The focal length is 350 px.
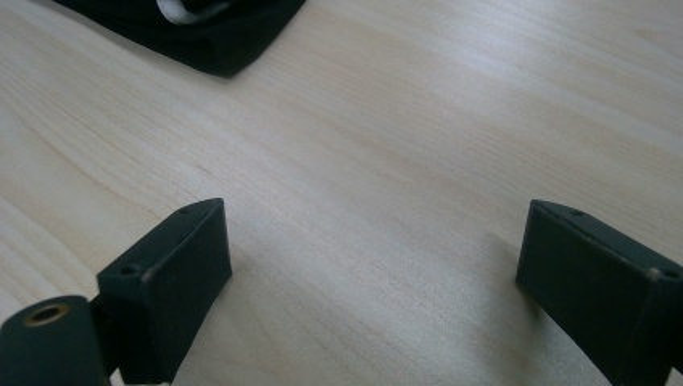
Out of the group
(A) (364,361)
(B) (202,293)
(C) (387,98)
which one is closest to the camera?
(B) (202,293)

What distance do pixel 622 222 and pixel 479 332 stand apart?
0.066 m

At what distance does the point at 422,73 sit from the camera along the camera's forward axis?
0.495 ft

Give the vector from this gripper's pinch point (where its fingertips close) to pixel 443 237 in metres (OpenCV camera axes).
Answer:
(0.025, 0.008, 0.004)

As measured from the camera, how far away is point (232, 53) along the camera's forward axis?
149mm

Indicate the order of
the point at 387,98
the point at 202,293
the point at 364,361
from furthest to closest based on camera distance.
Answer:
the point at 387,98 > the point at 364,361 > the point at 202,293

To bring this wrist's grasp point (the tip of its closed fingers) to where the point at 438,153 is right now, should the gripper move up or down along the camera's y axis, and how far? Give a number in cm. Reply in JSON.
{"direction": "up", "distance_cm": 2.1}

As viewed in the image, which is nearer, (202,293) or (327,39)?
(202,293)

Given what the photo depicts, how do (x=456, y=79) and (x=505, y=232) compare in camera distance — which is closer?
(x=505, y=232)

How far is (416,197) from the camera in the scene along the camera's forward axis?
0.123 m

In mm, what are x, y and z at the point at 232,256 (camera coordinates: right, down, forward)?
(-35, 21, 113)

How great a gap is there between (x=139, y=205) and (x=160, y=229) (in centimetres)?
5.8

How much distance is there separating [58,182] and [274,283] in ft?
0.292

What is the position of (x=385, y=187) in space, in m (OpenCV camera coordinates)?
(0.016, -0.002, 0.125)

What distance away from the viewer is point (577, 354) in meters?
0.099

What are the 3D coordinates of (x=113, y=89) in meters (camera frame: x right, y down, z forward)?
(-0.096, -0.044, 0.147)

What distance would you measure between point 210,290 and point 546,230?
7.9 cm

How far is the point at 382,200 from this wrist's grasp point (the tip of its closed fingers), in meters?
0.012

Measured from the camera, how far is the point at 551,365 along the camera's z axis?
0.322 feet

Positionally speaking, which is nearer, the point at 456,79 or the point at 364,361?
the point at 364,361

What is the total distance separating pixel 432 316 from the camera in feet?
0.342

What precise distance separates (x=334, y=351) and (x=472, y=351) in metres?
0.040

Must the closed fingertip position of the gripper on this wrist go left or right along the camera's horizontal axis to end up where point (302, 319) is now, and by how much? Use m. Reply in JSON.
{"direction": "left", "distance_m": 0.020}

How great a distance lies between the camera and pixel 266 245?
115 mm

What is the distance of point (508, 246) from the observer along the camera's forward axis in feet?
0.376

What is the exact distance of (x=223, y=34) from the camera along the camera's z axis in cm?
15.1
